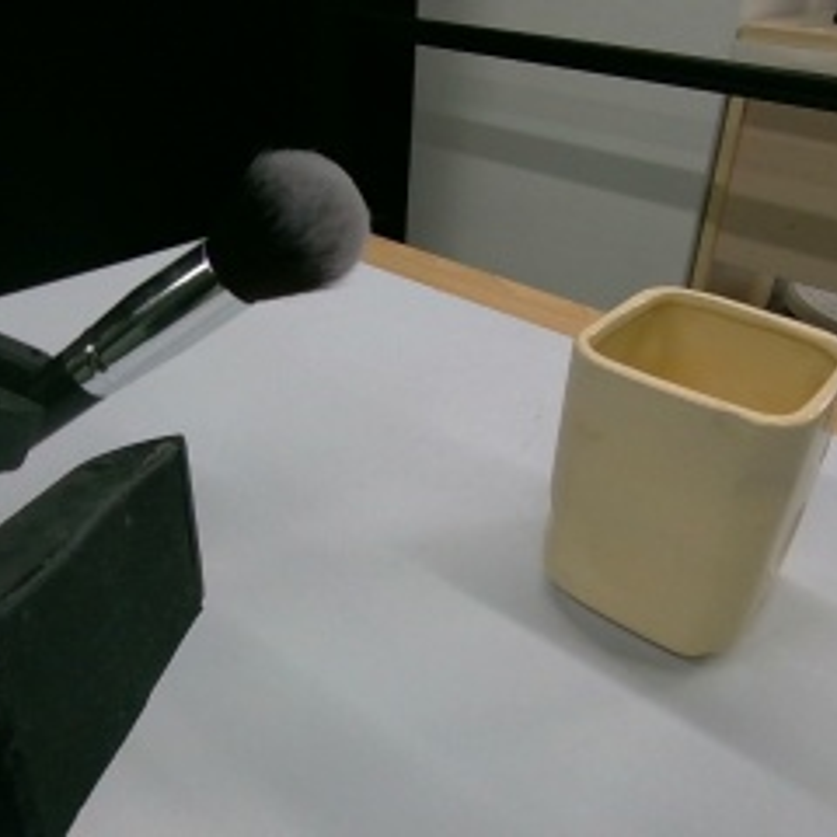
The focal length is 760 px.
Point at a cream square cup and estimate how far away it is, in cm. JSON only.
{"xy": [671, 340], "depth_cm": 30.4}
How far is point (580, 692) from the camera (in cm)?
26.6
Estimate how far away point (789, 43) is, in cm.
119.9
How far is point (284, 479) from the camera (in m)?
0.36
